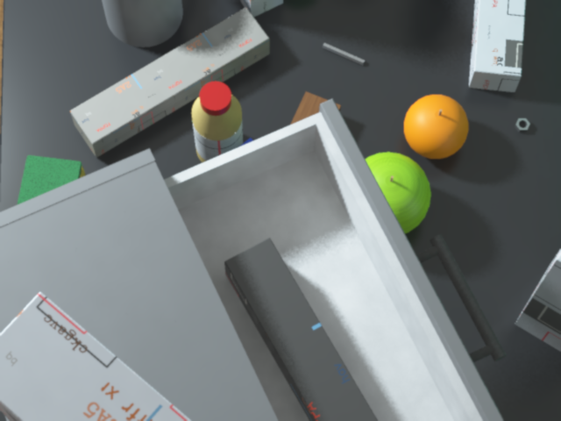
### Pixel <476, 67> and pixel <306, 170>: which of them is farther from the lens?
pixel <476, 67>

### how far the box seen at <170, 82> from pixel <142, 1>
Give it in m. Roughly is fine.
0.1 m

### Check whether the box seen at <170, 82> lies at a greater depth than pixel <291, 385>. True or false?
true

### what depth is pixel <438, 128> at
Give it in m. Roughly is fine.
1.3 m

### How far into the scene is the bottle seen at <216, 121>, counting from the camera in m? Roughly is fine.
1.3 m

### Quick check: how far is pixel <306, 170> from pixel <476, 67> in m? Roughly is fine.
0.3 m

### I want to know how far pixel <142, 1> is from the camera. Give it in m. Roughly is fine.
1.3 m

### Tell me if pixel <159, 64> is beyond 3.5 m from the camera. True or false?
false

